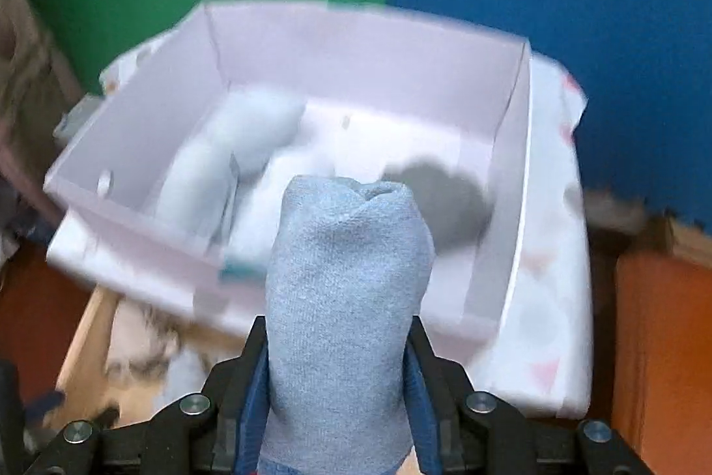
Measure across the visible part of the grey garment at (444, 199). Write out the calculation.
Real size ≈ 7.4 cm
Endpoints: (417, 162), (474, 242)
Size in pixels = √((474 − 417)² + (242 − 162)²) = 98 px
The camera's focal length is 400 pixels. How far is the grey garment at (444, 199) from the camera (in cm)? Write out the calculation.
Depth = focal length × real size ÷ size in pixels = 400 × 7.4 ÷ 98 = 30.2 cm
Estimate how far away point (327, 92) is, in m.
0.397
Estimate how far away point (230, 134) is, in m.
0.345
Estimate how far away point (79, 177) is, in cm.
26.1
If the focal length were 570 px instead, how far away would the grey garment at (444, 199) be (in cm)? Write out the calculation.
Depth = focal length × real size ÷ size in pixels = 570 × 7.4 ÷ 98 = 43.0 cm
